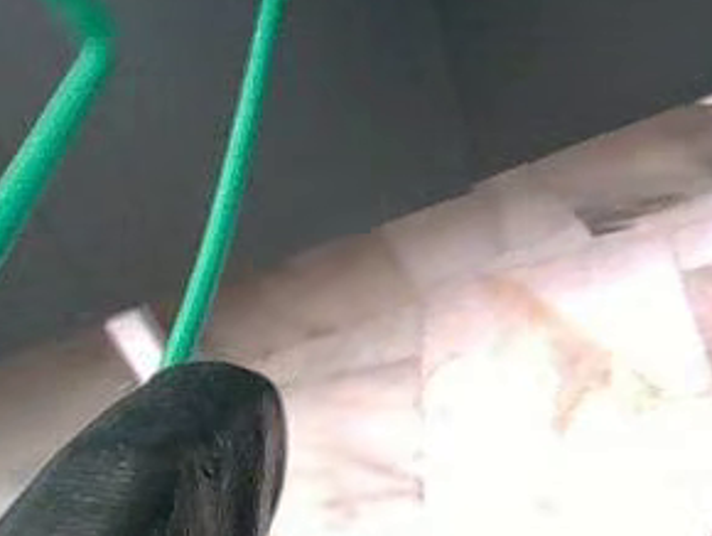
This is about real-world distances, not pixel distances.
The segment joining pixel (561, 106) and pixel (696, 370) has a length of thirty centimetres.
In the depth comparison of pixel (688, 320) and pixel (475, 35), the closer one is pixel (475, 35).
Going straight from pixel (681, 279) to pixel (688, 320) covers six centimetres.
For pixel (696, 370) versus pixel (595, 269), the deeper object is pixel (595, 269).
